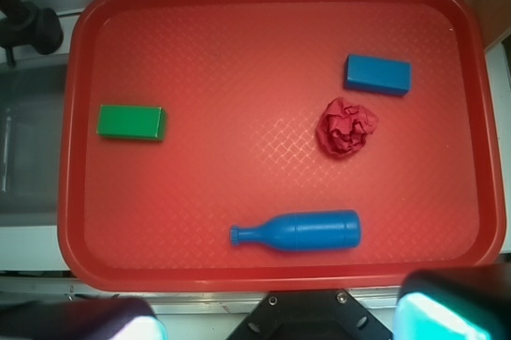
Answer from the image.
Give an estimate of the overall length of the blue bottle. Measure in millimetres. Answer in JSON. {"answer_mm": 111}
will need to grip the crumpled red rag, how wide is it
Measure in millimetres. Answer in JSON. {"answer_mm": 47}
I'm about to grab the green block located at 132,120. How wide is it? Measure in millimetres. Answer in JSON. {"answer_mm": 31}
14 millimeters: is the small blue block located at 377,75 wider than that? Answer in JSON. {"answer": true}
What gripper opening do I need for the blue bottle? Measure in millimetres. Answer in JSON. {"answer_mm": 32}
